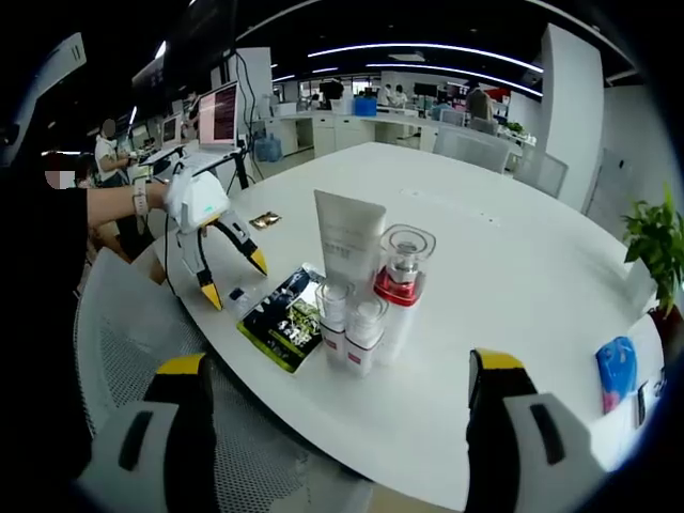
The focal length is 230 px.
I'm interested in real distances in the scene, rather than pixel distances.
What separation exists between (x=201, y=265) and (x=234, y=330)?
0.340 feet

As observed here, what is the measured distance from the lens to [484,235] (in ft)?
1.42

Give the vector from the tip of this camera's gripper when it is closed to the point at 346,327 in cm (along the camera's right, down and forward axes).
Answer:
(-0.5, 0.5, 5.4)

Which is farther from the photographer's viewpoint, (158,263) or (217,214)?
(158,263)

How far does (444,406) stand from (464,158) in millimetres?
1155

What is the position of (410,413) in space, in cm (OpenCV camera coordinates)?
(7.7, 17.0, 19.0)

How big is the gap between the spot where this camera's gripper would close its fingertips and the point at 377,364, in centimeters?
14.0

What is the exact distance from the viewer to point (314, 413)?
0.20 metres

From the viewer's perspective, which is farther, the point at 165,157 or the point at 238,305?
the point at 165,157

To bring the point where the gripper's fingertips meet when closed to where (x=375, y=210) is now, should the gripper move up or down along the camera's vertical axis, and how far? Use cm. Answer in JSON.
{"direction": "up", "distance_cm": 8.6}

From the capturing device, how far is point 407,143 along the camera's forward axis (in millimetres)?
3627

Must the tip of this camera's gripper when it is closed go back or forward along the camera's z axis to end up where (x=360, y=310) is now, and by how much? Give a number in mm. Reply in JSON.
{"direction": "forward", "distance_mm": 38}

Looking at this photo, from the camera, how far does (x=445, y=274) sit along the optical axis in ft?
1.15

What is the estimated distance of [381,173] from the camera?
0.72 m

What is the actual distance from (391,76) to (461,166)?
5.25m

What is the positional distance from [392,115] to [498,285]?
121.13 inches

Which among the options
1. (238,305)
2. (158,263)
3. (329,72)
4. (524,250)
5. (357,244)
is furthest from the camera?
(329,72)

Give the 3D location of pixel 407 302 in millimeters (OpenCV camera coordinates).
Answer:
(52, 36, 164)

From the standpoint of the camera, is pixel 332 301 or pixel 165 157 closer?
pixel 332 301

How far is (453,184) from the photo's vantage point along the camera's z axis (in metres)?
0.66

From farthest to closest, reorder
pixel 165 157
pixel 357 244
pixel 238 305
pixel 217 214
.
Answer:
pixel 165 157, pixel 238 305, pixel 217 214, pixel 357 244

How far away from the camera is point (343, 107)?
7.959 ft

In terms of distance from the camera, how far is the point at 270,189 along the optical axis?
0.66 meters

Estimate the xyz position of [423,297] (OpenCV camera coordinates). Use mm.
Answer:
(126, 63, 315)

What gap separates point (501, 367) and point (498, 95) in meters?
5.90

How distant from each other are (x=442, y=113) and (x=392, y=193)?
10.567 ft

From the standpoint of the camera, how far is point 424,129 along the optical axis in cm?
195.7
